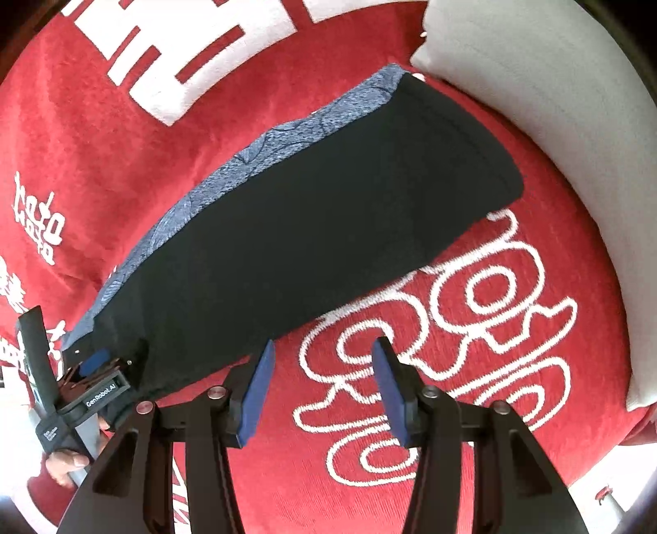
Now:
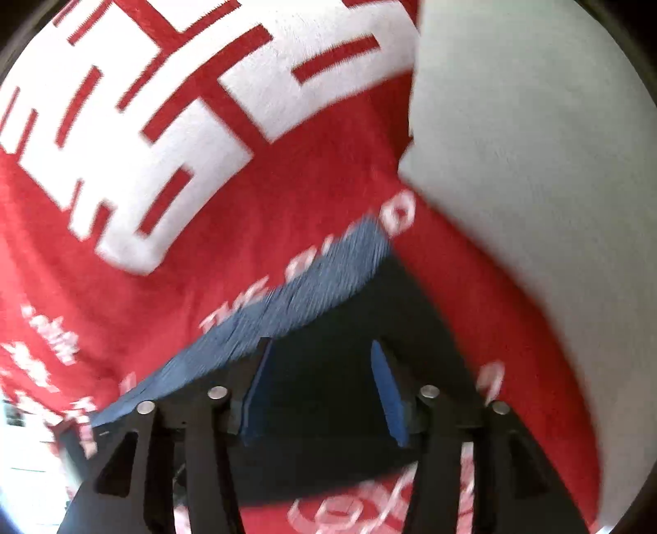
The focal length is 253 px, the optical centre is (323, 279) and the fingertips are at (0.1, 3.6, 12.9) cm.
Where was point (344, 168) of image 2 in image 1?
[367, 54]
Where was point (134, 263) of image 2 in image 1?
[162, 108]
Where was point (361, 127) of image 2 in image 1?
[386, 27]
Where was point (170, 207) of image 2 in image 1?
[214, 58]
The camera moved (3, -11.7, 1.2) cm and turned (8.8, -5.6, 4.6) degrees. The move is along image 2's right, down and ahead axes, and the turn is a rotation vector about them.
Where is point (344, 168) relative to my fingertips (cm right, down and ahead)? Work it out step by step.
In image 1: (367, 54)
Lens distortion: too large to triangulate
Estimated depth: about 19.8 cm
Right of the camera: about 1.8 cm
Down from the camera: about -9.3 cm
From the fingertips = (right, down, depth) - fingertips = (1.8, -9.3, 19.8) - (0.1, 3.6, 12.9) = (1.7, -12.9, 6.9) cm
Would the fingertips close on that exact spot? no
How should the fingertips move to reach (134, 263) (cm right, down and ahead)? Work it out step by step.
In image 1: (162, 108)
Lens distortion: too large to triangulate
Estimated depth: about 20.9 cm
Right of the camera: about -19.6 cm
Down from the camera: about -1.7 cm
From the fingertips = (right, down, depth) - fingertips = (-19.6, -1.7, 20.9) - (0.1, 3.6, 12.9) = (-19.7, -5.3, 8.0) cm
Would the fingertips close on that exact spot? no
